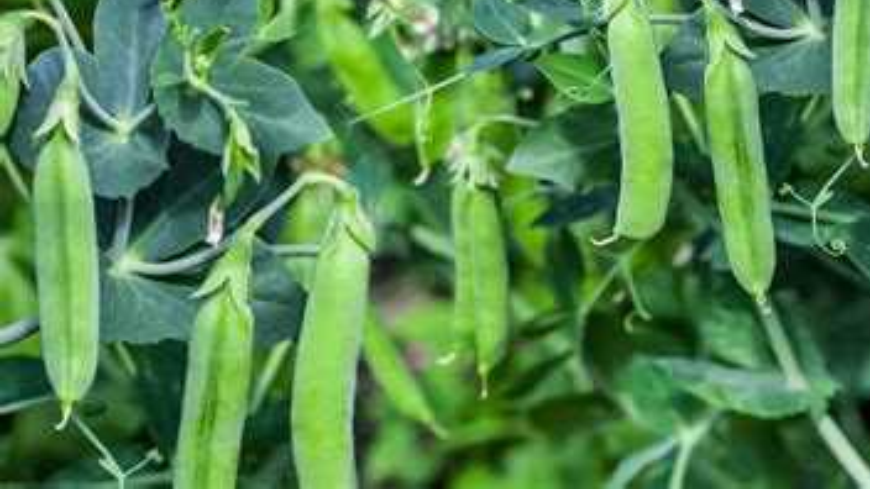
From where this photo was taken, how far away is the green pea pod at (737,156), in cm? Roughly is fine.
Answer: around 73 cm
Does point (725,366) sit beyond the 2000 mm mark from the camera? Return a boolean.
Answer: false
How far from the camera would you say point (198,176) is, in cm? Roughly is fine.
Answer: around 77 cm
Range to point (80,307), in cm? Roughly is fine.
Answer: around 72 cm
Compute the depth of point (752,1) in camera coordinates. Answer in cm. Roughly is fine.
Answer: around 77 cm
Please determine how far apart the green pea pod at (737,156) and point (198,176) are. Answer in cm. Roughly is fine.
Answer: around 15 cm
